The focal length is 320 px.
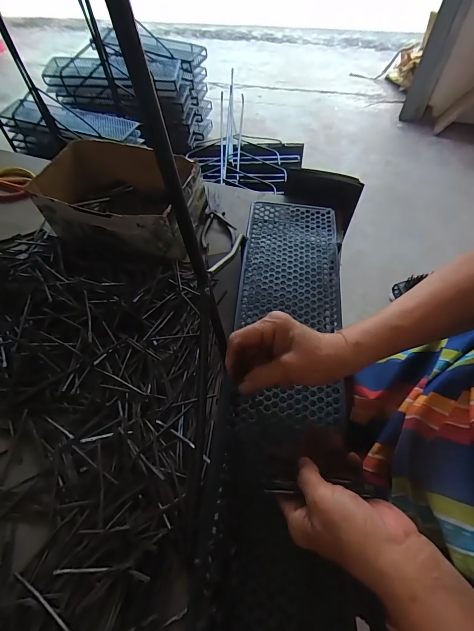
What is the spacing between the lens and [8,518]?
38.7cm

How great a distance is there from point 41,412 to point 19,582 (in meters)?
0.19

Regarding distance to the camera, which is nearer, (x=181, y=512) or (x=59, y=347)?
(x=181, y=512)

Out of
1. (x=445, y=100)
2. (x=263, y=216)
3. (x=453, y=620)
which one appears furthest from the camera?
(x=445, y=100)

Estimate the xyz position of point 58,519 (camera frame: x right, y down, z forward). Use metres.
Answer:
(-0.214, 0.245, 0.381)

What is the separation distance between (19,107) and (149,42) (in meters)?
0.74

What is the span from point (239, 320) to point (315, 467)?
0.976 ft

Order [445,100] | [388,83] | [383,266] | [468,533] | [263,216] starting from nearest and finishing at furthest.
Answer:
1. [468,533]
2. [263,216]
3. [383,266]
4. [445,100]
5. [388,83]

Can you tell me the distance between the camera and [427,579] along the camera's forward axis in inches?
8.23

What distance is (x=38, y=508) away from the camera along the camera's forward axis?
1.290 ft

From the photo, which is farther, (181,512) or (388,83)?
(388,83)

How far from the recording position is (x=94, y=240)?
0.60 meters

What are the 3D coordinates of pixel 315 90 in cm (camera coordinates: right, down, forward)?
(57.4, -165.6, 233.7)

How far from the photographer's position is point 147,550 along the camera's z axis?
1.108 ft

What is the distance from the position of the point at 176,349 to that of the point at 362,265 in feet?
3.97

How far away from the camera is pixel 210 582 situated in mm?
267

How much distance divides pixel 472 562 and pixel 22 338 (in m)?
0.58

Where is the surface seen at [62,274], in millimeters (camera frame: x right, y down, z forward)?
(-291, -68, 532)

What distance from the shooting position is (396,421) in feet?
1.36

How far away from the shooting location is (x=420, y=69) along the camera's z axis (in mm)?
1650

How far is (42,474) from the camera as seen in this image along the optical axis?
16.23 inches

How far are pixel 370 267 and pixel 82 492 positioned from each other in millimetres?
1413

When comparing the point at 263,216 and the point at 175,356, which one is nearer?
the point at 175,356
